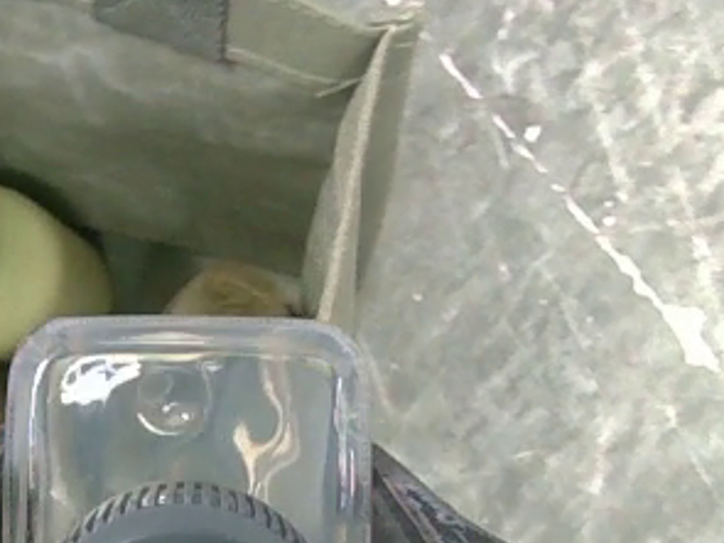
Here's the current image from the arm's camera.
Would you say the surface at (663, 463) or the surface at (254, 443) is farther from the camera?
surface at (663, 463)
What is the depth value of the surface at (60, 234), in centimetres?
41.9
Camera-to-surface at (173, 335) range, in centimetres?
12.7
